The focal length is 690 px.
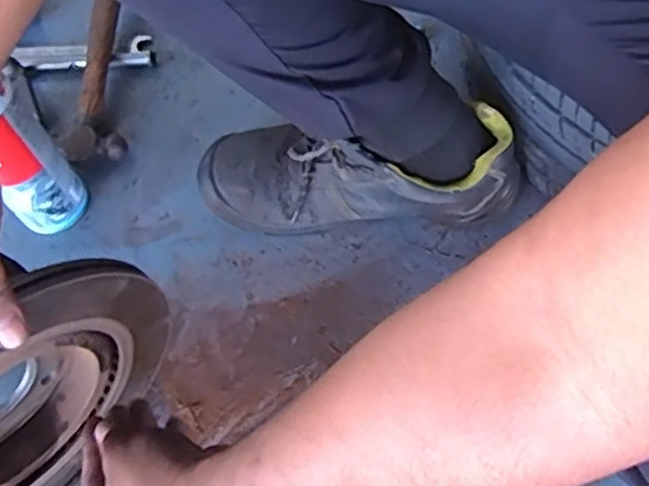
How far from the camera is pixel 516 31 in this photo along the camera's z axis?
400mm

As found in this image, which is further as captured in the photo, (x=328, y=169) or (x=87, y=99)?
(x=87, y=99)

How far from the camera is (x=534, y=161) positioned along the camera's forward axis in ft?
1.972

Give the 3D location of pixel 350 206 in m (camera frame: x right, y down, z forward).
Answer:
(0.023, -0.032, 0.600)

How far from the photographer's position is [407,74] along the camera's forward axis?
1.636 ft

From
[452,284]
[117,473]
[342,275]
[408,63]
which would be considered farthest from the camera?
[342,275]

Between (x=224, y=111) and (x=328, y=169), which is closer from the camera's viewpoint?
(x=328, y=169)

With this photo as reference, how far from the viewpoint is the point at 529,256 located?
239 mm

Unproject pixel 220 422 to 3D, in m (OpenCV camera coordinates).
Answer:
(-0.086, 0.150, 0.588)

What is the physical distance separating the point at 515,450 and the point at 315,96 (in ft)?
1.046

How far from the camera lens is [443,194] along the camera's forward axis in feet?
1.859

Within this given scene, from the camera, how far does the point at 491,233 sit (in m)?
0.641

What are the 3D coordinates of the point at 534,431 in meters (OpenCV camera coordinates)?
(0.069, 0.061, 0.228)

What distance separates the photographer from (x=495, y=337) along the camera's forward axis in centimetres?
24.1

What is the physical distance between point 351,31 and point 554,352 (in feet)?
1.028

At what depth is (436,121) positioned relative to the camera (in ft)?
1.735

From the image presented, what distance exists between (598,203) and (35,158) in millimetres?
519

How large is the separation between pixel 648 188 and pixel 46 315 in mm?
338

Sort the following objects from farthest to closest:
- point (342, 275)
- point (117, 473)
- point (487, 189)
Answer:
point (342, 275) > point (487, 189) > point (117, 473)

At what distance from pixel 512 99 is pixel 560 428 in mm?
406

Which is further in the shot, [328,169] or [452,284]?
[328,169]

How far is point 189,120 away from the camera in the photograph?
2.391 ft

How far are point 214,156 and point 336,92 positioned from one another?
7.33 inches
